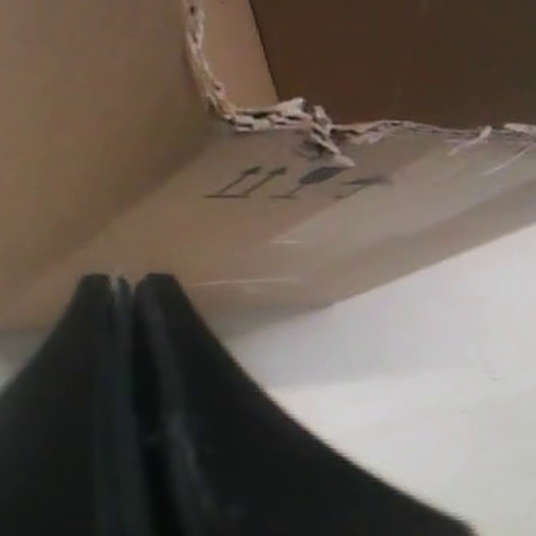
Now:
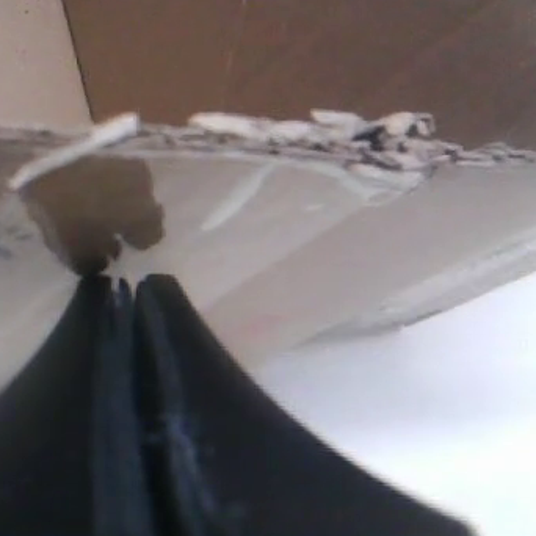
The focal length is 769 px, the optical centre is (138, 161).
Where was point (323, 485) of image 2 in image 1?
on the gripper
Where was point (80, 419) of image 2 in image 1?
on the gripper
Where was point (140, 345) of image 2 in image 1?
on the gripper
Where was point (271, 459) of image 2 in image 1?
on the gripper
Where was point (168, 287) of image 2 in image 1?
on the gripper
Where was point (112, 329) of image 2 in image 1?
on the gripper
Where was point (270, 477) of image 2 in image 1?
on the gripper
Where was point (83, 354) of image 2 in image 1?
on the gripper
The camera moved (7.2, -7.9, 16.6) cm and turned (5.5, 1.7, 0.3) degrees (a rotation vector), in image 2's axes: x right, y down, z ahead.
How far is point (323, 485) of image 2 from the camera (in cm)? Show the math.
Match in image 1: it moves with the camera, so can't triangulate
Depth ≈ 6.4 cm
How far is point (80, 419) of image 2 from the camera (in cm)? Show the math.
Match in image 1: it moves with the camera, so can't triangulate
Depth ≈ 7.5 cm
